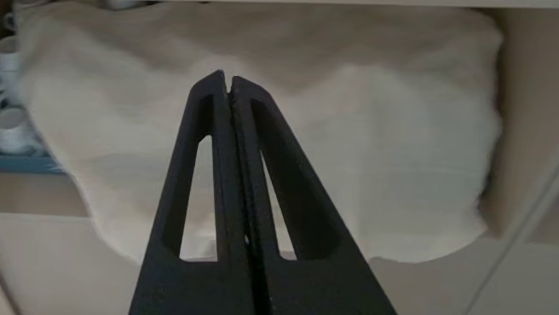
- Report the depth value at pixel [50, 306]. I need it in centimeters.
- 102.1cm
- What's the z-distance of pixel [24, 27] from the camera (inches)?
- 32.0in
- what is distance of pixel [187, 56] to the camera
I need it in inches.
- 31.0in
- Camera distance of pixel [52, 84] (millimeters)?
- 785mm
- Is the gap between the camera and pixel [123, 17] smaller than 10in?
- Nope
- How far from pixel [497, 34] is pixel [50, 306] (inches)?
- 35.1in
